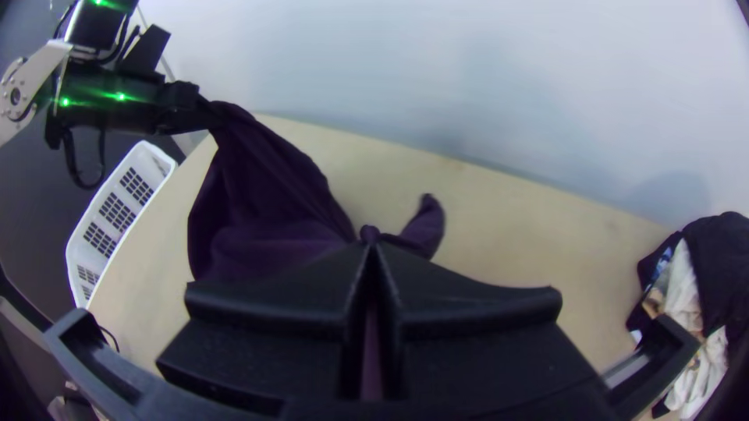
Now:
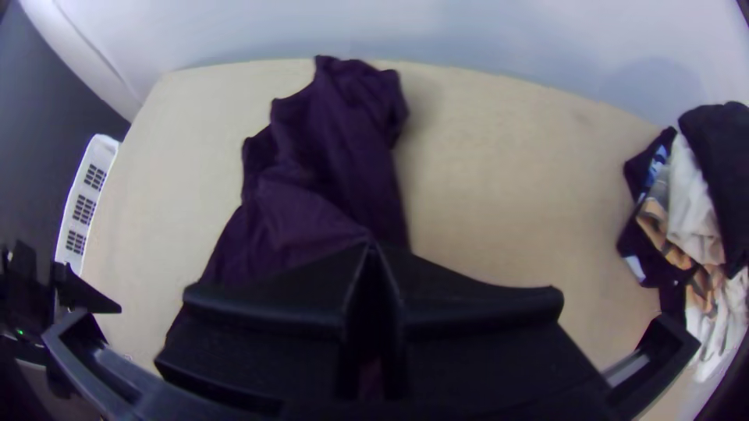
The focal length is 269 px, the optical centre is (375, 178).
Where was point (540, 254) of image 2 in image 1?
[571, 327]
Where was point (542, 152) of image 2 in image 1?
[580, 253]
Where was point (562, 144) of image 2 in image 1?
[594, 247]
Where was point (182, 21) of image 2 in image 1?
[276, 68]
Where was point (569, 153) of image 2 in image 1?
[598, 254]
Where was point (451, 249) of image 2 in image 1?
hidden
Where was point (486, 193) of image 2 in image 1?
[539, 283]
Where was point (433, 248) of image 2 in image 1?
hidden
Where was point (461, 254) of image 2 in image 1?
hidden
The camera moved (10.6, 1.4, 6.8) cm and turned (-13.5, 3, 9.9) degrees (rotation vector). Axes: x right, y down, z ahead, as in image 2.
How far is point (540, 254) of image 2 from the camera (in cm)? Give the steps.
Match in image 1: (571, 327)
Lens distortion: too large to triangulate
Estimated depth ~ 21.4 cm
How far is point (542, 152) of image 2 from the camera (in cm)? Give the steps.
Match in image 1: (580, 253)
Lens distortion: too large to triangulate
Estimated depth ~ 25.4 cm
